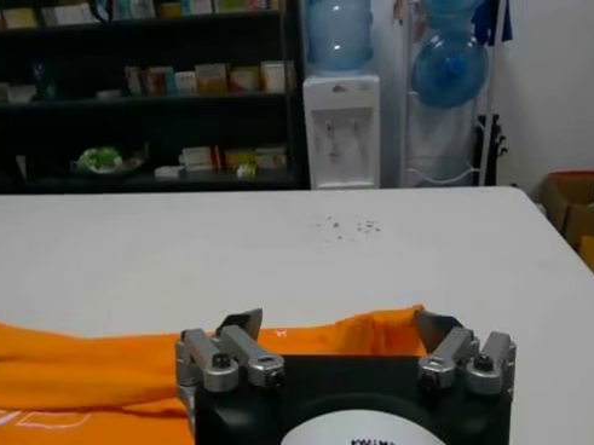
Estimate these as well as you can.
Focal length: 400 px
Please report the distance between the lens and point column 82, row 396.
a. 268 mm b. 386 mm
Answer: b.
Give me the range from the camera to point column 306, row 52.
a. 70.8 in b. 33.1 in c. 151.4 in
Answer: a.
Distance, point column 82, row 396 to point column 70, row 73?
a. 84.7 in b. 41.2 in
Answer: a.
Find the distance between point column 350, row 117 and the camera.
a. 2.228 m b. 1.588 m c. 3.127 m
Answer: b.
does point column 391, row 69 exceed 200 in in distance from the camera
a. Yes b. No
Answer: b.
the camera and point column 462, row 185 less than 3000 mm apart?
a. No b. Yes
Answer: b.
